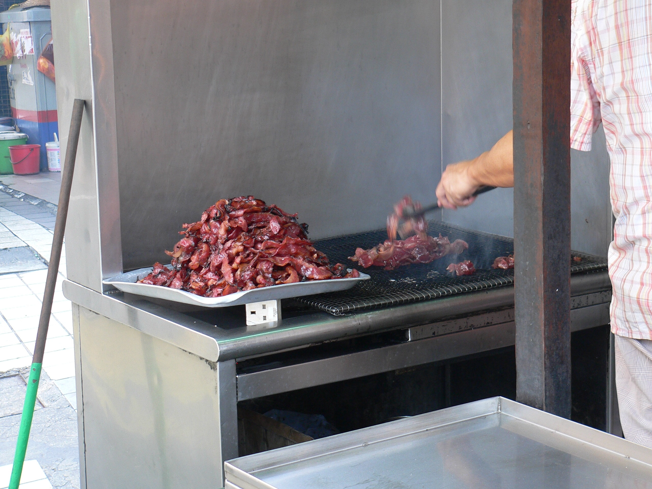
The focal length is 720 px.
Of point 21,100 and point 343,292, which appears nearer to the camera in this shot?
point 343,292

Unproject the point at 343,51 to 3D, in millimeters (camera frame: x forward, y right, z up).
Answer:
(3314, 80, 895)

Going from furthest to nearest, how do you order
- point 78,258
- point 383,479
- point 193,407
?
1. point 78,258
2. point 193,407
3. point 383,479

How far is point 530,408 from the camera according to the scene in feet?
4.72

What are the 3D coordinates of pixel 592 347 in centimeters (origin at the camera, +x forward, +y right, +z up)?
(293, 109, -42)

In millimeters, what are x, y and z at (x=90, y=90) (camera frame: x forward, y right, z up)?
(2404, -790, 517)

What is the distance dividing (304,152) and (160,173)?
0.72 m

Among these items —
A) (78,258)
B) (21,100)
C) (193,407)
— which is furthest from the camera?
(21,100)

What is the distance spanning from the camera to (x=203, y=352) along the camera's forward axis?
198 cm

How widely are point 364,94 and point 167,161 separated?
1071mm

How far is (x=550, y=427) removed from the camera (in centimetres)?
140

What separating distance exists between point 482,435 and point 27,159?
12.1 meters

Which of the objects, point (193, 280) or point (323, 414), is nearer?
point (193, 280)

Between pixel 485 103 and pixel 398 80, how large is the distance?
44 cm

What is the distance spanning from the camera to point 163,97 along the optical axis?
2787mm

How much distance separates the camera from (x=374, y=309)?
7.16 feet

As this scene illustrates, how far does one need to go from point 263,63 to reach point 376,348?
146 cm

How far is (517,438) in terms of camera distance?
4.51 feet

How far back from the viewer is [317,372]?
2.10 m

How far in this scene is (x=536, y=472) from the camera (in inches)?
48.6

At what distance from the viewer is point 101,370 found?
8.46 ft

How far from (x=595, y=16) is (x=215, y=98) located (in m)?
1.63

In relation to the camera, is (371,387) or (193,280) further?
(371,387)
